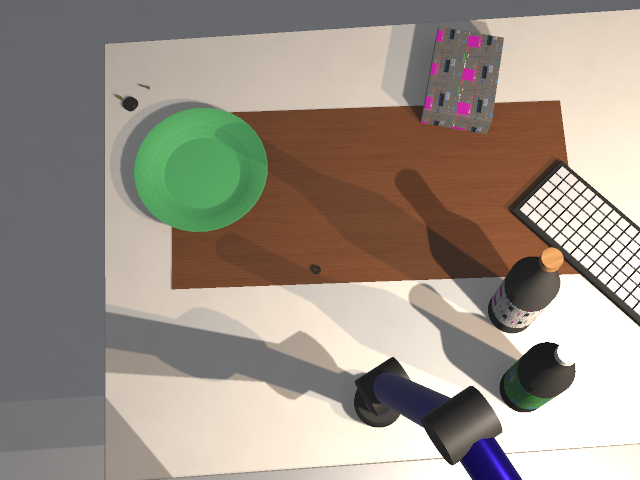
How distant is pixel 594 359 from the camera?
154.6 cm

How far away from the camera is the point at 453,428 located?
0.99 meters

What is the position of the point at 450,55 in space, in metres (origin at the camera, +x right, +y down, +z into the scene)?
(0.228, -0.322, 1.656)

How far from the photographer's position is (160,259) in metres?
1.60

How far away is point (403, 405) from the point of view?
3.853ft

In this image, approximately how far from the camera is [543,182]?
1626mm

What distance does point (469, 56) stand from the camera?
165.5cm

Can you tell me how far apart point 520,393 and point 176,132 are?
73.2 centimetres

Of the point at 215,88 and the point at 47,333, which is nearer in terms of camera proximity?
the point at 215,88

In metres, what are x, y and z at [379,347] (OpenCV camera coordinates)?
(0.097, 0.176, 1.554)

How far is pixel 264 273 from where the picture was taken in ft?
5.22

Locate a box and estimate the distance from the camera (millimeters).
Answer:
(462, 80), 1641 millimeters

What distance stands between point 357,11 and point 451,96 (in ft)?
3.24

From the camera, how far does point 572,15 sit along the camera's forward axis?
5.722 ft

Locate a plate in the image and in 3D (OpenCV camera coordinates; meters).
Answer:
(200, 169), at (-0.207, -0.122, 1.646)

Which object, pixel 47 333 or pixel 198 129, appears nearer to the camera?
pixel 198 129

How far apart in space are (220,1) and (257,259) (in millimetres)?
1177

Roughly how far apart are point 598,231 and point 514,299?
0.29 m
